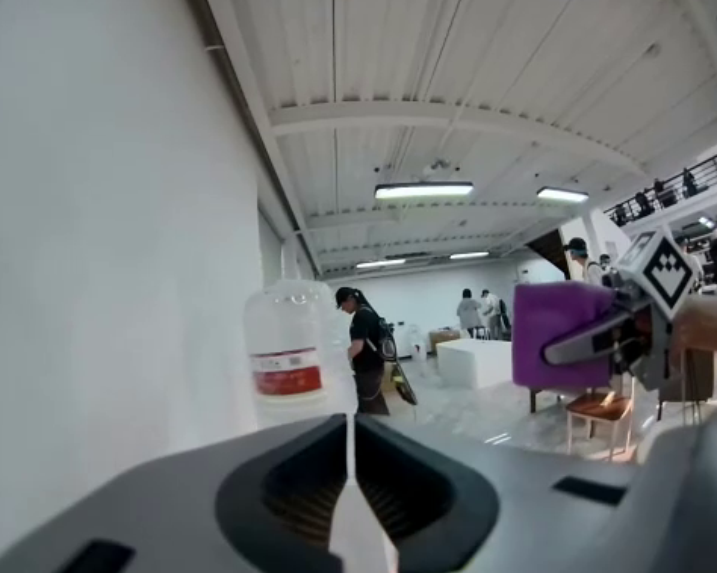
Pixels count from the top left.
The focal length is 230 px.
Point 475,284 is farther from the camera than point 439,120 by 288 centimeters.
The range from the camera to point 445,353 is 346 centimeters.
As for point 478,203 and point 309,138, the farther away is point 478,203.
